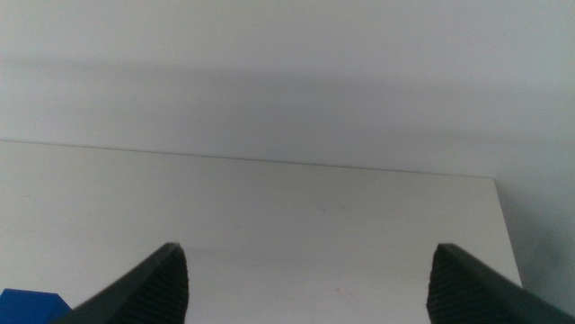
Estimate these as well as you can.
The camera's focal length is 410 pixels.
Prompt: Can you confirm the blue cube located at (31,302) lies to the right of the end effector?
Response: no

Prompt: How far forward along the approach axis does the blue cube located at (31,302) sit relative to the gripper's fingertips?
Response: 7.6 in

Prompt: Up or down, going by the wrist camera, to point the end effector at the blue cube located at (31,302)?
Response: down

